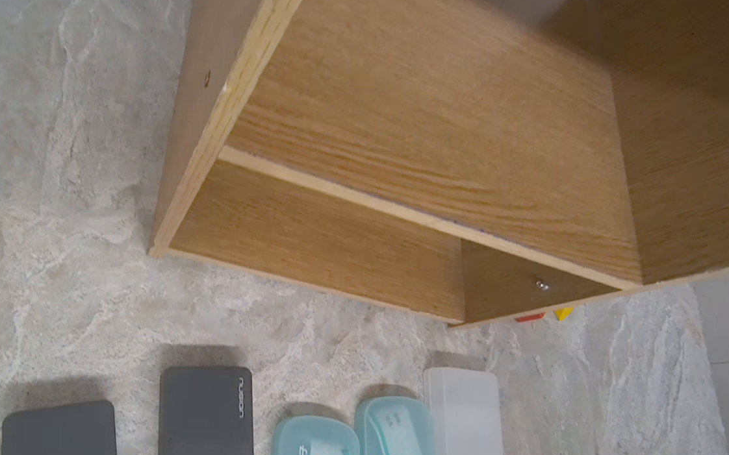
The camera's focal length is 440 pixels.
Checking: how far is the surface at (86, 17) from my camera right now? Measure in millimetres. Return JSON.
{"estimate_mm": 347}

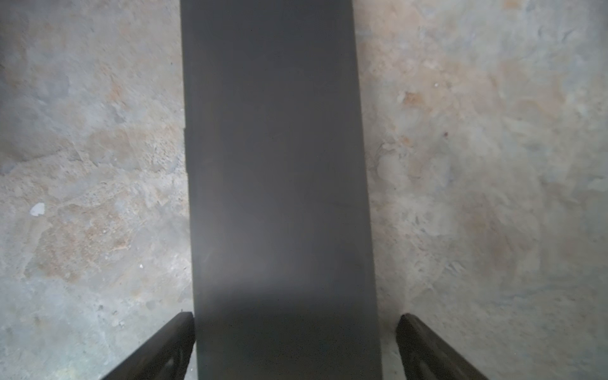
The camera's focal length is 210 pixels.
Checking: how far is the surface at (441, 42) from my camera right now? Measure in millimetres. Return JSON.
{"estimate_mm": 104}

